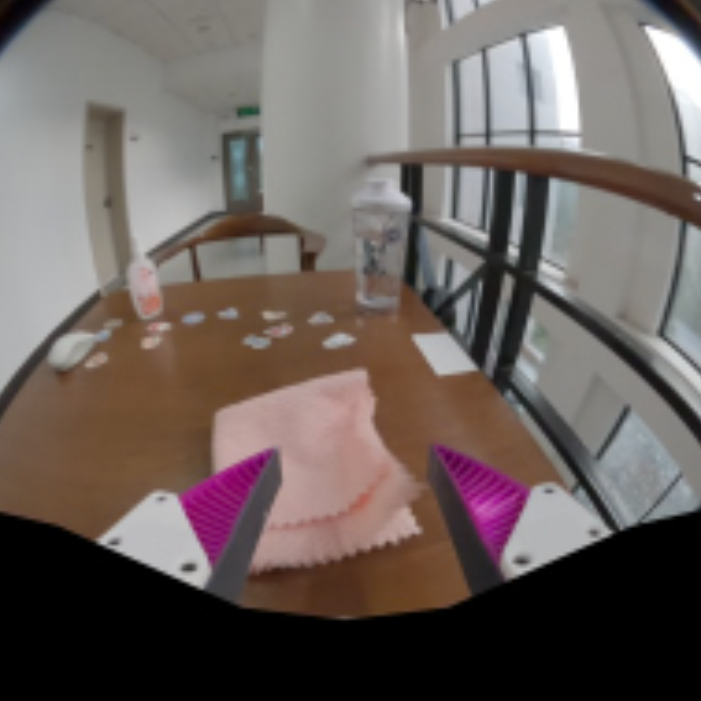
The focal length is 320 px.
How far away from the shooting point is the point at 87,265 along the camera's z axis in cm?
232.0

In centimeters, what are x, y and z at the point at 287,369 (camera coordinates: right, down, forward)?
(-7.8, 2.3, 39.7)

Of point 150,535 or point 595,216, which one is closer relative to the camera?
point 150,535

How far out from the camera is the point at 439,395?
35.3 centimetres

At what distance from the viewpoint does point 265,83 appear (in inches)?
50.92

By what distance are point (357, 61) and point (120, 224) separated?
11.448 feet

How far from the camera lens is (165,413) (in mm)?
314

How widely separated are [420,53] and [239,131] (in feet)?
14.612

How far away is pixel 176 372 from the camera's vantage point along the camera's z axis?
379mm

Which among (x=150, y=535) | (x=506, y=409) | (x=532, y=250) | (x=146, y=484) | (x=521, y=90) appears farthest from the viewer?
(x=521, y=90)

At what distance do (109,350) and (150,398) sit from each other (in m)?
0.182

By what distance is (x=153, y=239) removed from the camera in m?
3.947

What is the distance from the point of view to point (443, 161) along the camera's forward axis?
66.2 centimetres

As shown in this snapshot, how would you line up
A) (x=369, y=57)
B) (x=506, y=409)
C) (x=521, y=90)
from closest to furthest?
(x=506, y=409) → (x=369, y=57) → (x=521, y=90)

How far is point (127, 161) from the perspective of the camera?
279.0cm

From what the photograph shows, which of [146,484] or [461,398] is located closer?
[146,484]

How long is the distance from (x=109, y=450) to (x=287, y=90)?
174.4cm

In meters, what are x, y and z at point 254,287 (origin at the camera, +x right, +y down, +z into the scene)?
(-0.197, -0.127, 0.634)

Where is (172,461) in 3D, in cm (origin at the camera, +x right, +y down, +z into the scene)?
(-16.5, 10.8, 25.9)

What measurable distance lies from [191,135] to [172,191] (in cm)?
159.5

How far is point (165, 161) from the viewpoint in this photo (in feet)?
12.841

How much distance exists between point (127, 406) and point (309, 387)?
230mm

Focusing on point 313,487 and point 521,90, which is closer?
point 313,487
